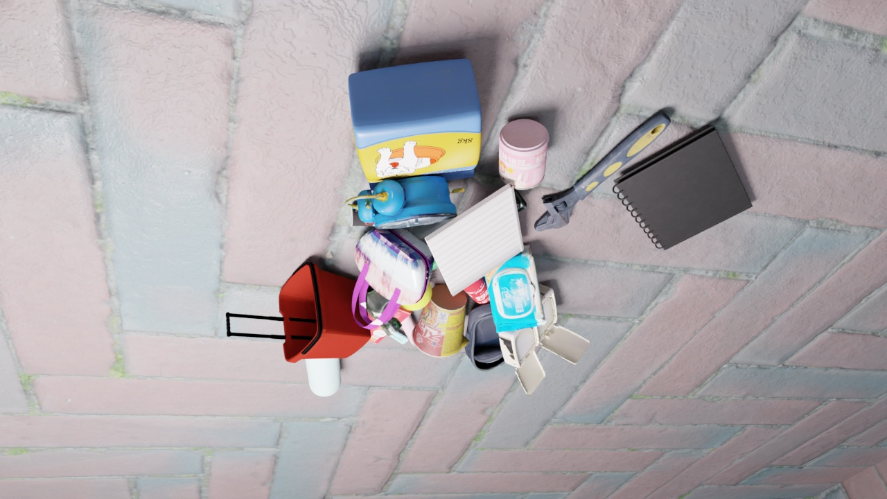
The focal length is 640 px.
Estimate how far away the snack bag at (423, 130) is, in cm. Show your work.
Opposite edges: (351, 122), (481, 122)
Real size ~ 17.0 cm
Apparent size = 481 - 351 = 130 px
Depth = focal length * real size / apparent size = 640 * 17.0 / 130 = 83.7 cm
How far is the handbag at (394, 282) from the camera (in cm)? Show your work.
Opposite edges: (375, 229), (375, 329)
Real size ~ 15.8 cm
Apparent size = 329 - 229 = 100 px
Depth = focal length * real size / apparent size = 640 * 15.8 / 100 = 101.1 cm
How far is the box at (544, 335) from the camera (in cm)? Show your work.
Opposite edges: (539, 285), (585, 351)
Real size ~ 14.8 cm
Apparent size = sqrt((585 - 539)**2 + (351 - 285)**2) = 80 px
Depth = focal length * real size / apparent size = 640 * 14.8 / 80 = 118.4 cm
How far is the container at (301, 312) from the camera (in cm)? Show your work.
Opposite edges: (226, 332), (370, 332)
Real size ~ 23.5 cm
Apparent size = 370 - 226 = 144 px
Depth = focal length * real size / apparent size = 640 * 23.5 / 144 = 104.4 cm
